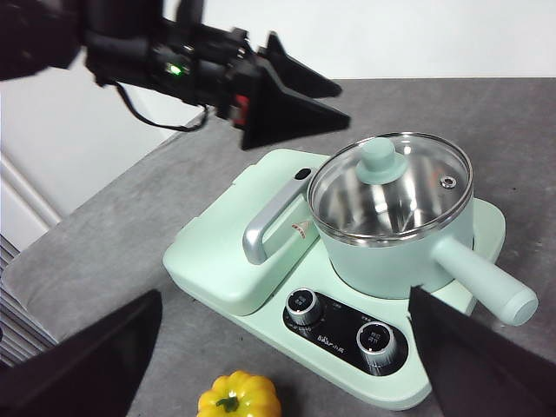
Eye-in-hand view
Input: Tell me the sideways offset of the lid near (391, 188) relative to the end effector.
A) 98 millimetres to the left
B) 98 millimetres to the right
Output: B
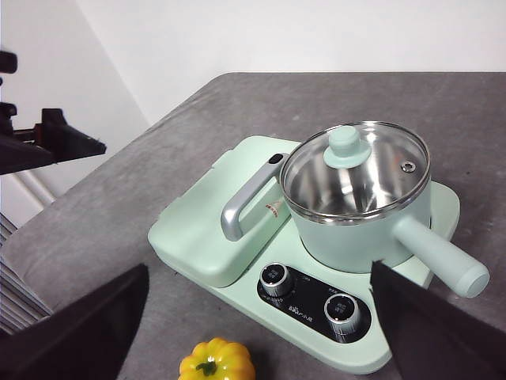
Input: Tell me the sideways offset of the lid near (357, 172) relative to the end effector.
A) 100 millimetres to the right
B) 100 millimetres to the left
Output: A
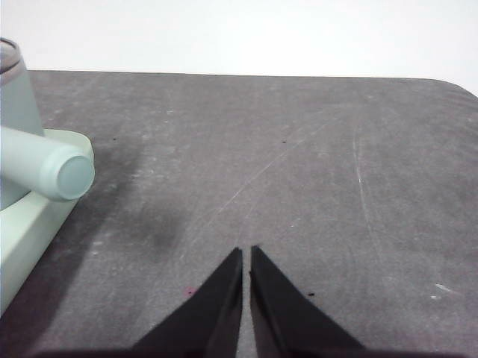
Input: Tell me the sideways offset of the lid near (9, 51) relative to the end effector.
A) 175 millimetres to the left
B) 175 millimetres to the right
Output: A
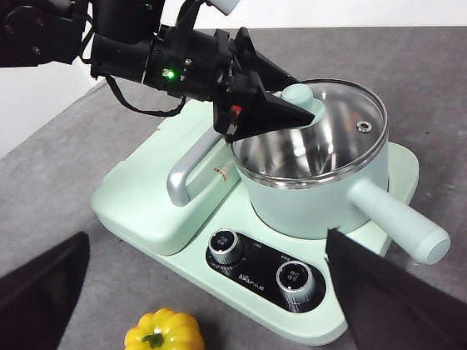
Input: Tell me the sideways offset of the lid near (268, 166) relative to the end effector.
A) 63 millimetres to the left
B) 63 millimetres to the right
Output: B
